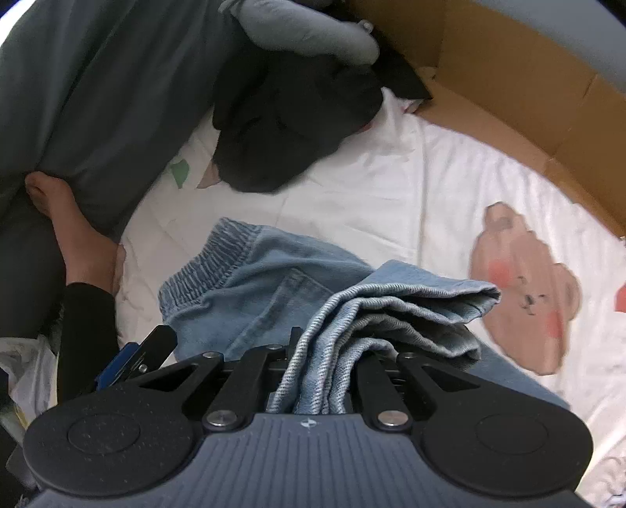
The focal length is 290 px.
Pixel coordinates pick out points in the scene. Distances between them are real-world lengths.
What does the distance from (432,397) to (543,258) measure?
1.355ft

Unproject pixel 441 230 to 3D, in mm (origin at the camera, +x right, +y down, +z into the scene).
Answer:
(180, -45, 364)

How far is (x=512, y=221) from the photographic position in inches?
13.87

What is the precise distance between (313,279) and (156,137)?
1.176 ft

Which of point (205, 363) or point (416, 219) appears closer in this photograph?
point (205, 363)

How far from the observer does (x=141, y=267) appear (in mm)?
410

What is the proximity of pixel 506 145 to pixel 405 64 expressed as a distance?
0.849 feet

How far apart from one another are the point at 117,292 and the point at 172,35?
431 mm

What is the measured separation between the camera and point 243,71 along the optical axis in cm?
38.3

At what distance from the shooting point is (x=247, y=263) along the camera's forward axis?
12.07 inches

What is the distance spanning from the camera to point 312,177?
15.98 inches

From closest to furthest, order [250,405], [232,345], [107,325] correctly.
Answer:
[250,405]
[232,345]
[107,325]

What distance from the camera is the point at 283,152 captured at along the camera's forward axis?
15.48 inches

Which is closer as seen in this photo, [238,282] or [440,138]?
[238,282]

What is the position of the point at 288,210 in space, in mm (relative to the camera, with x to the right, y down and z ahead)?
(-29, -75, 400)

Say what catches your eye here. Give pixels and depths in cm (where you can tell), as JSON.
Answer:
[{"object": "shorts", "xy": [395, 309]}, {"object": "black garment", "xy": [290, 129], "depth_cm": 38.4}]

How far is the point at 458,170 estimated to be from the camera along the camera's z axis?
391 millimetres

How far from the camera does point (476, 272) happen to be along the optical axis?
1.113 feet
